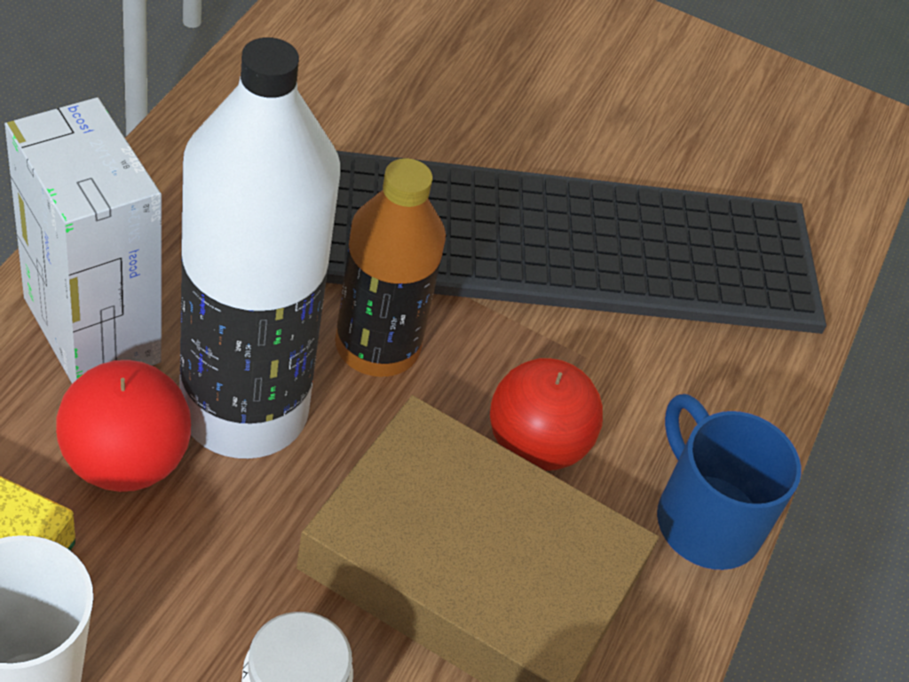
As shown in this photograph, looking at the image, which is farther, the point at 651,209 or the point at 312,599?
the point at 651,209

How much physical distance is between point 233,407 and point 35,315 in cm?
18.3

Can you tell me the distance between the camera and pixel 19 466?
3.131 feet

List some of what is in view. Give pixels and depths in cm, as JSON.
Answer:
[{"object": "mug", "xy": [733, 470], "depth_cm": 101.8}, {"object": "keyboard", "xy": [605, 245], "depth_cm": 113.7}]

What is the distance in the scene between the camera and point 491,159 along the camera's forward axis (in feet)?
3.944

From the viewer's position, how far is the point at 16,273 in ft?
3.454

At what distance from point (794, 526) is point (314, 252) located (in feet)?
3.858

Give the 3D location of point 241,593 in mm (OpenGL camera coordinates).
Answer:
(-133, -158, -922)

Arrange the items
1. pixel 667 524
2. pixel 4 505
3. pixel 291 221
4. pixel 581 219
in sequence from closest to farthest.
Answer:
pixel 291 221
pixel 4 505
pixel 667 524
pixel 581 219

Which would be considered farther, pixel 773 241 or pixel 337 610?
pixel 773 241

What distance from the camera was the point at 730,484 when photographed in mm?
1029

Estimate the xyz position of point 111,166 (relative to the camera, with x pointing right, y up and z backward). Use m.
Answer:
(-0.210, 0.107, -0.901)

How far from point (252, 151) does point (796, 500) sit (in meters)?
1.272

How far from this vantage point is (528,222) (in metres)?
1.139

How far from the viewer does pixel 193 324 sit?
2.951 feet

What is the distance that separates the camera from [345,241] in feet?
3.602

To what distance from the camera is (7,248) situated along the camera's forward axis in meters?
1.956

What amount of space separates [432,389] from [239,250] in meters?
0.257
